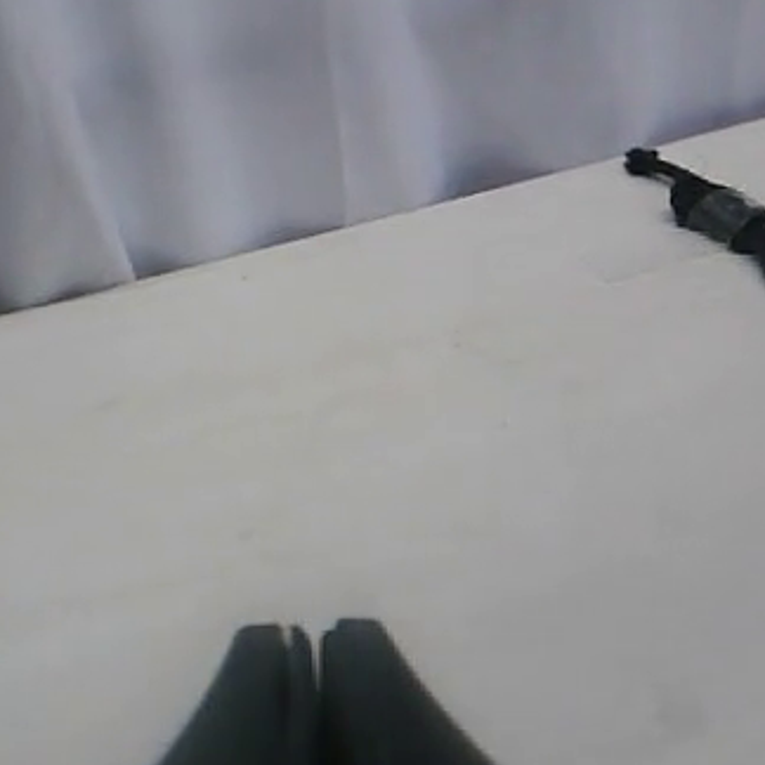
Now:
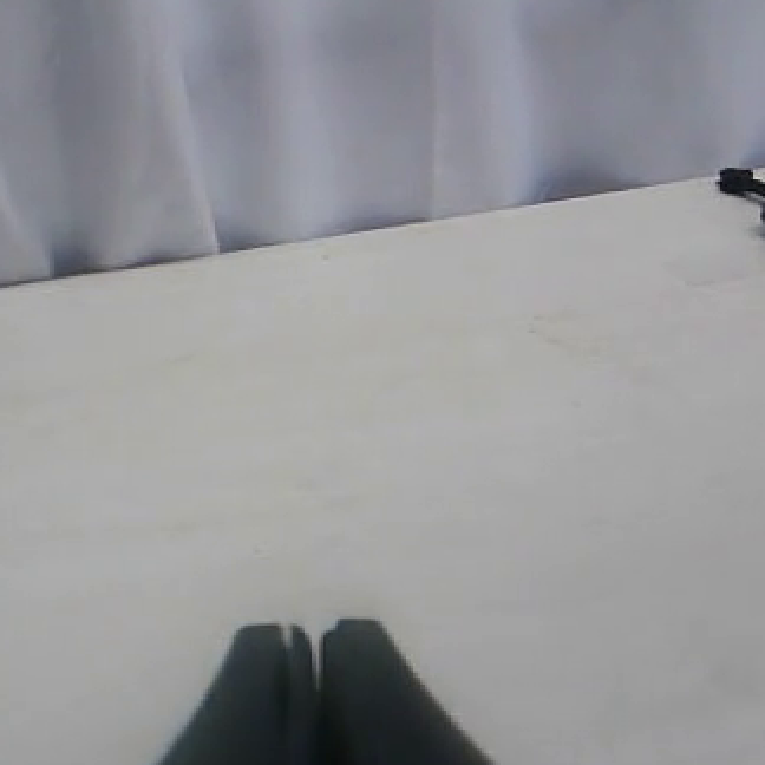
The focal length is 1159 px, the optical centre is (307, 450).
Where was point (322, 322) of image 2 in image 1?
[246, 351]
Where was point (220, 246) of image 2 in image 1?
[136, 273]
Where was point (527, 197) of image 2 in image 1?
[439, 194]
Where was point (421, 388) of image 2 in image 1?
[351, 418]
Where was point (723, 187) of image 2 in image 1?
[630, 169]
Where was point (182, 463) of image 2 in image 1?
[119, 525]
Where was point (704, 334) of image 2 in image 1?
[624, 335]
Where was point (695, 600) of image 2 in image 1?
[637, 634]
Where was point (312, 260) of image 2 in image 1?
[230, 281]
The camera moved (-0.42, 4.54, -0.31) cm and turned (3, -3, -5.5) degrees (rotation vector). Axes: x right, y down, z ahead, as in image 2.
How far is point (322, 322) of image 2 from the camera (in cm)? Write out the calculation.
Same point in image 1: (246, 351)
Lens distortion: small
Without the rotation = (246, 351) rotated by (-3, 3, 5.5) degrees = (314, 409)
Parallax in y = 409 - 322 = 87 px
Pixels from centre = 409 - 450 = -41 px
Depth = (focal length × move down - pixels from centre × move ahead) / parallax = (1159 × 4.54 - (-41) × (-0.31)) / 87 = (5261.86 - 12.71) / 87 = 5249.15 / 87 = 60.3 cm
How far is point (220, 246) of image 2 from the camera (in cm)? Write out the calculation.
Same point in image 1: (136, 273)
Lens distortion: small
Without the rotation = (136, 273) rotated by (-3, 3, 5.5) degrees = (213, 323)
Parallax in y = 323 - 246 = 77 px
Pixels from centre = 323 - 450 = -127 px
Depth = (focal length × move down - pixels from centre × move ahead) / parallax = (1159 × 4.54 - (-127) × (-0.31)) / 77 = (5261.86 - 39.37) / 77 = 5222.49 / 77 = 67.8 cm
